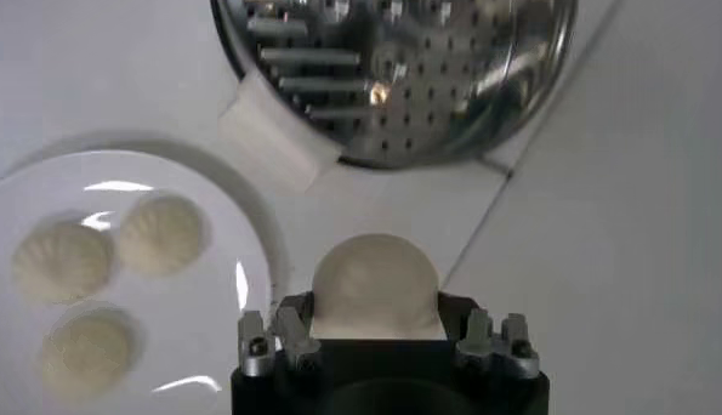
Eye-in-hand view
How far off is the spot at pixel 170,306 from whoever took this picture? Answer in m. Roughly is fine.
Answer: 0.44
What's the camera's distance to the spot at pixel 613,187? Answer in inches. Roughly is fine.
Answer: 25
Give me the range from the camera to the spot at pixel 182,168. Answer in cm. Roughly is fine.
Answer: 41
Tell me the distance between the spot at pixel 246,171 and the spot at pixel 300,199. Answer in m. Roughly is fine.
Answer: 0.07
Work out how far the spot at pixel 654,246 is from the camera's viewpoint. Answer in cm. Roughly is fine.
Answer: 68
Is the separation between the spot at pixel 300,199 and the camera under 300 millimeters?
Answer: no
